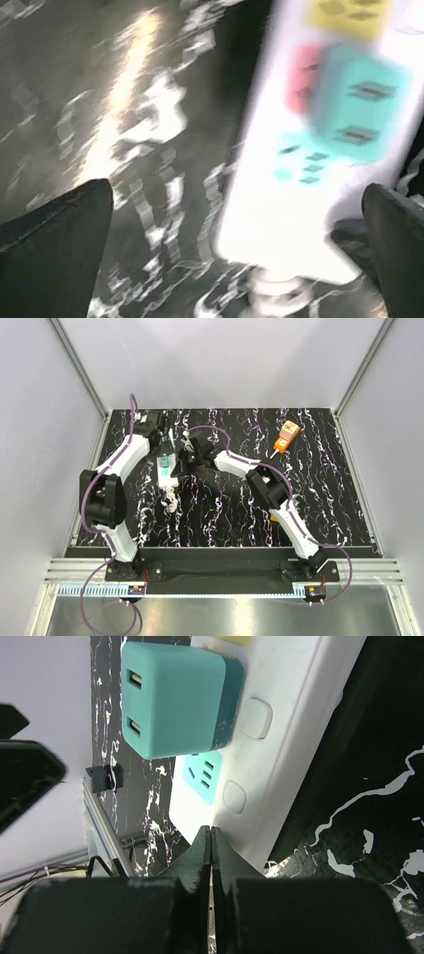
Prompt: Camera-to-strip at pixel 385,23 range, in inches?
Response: ~7.9 inches

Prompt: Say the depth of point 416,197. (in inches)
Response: ~10.3 inches

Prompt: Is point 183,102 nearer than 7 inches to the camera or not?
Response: nope

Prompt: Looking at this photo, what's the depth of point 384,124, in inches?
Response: ~6.8 inches

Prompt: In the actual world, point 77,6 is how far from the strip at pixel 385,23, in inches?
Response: ~6.1 inches

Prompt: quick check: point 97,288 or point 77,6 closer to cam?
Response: point 77,6

